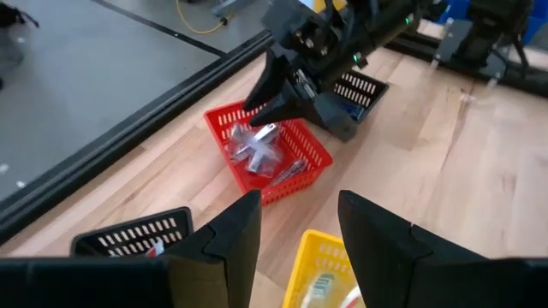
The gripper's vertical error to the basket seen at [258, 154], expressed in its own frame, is 7 cm down.
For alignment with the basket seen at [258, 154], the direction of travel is left.
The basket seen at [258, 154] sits 39 cm from the camera.
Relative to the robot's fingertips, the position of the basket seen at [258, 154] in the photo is higher.
